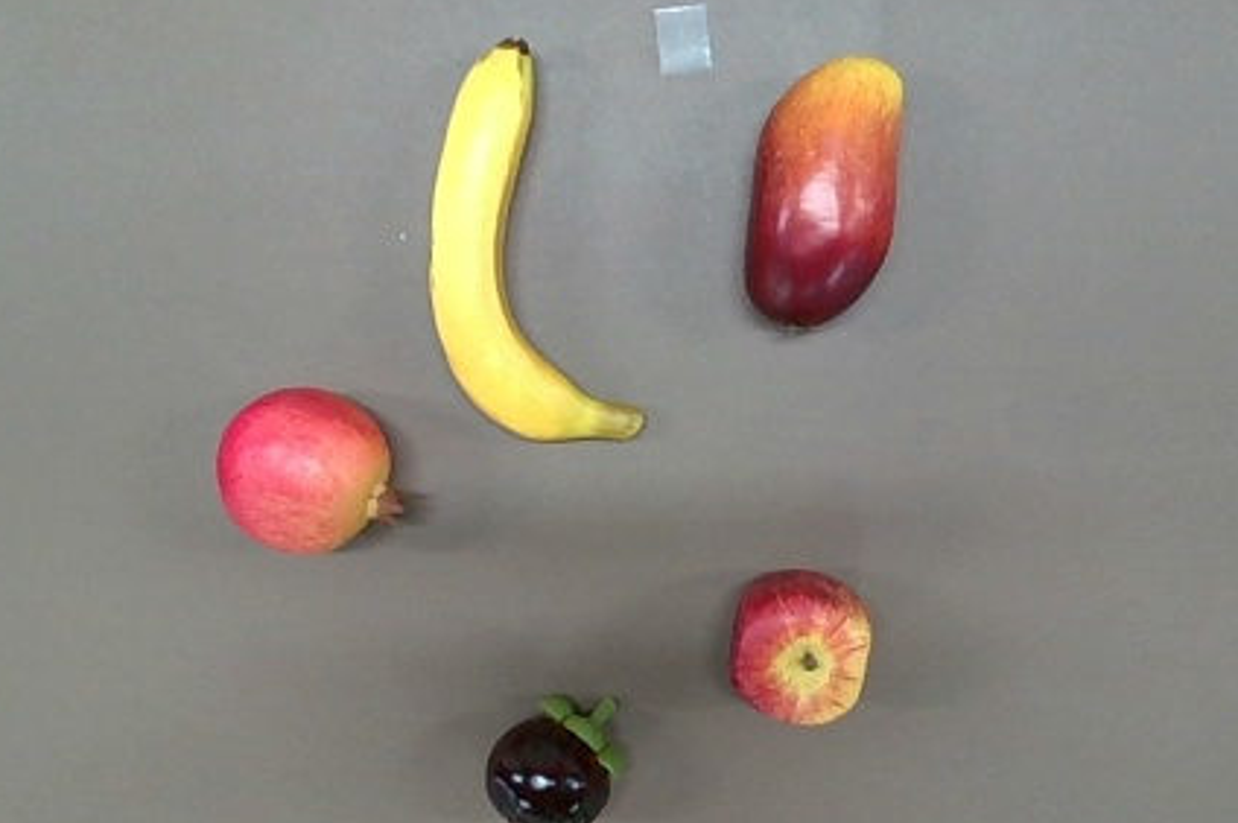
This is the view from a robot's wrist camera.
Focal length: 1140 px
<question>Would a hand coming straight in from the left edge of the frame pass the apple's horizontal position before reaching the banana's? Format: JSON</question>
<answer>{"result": "no"}</answer>
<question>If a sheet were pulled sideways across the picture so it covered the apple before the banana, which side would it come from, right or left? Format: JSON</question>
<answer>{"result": "right"}</answer>
